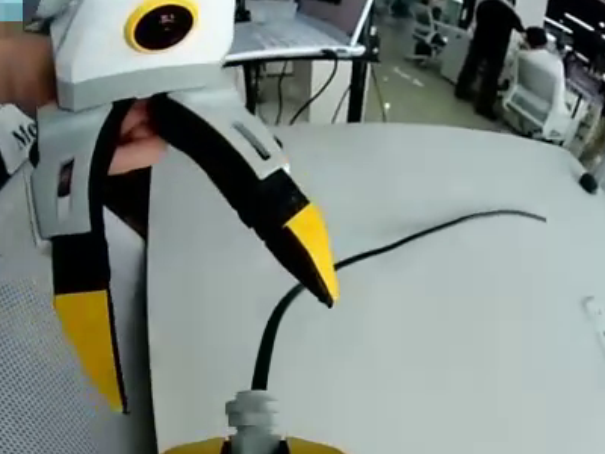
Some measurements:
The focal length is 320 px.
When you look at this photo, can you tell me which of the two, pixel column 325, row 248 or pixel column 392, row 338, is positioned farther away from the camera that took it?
Pixel column 392, row 338
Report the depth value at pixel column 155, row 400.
8.3 inches
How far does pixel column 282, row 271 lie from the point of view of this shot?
12.5 inches
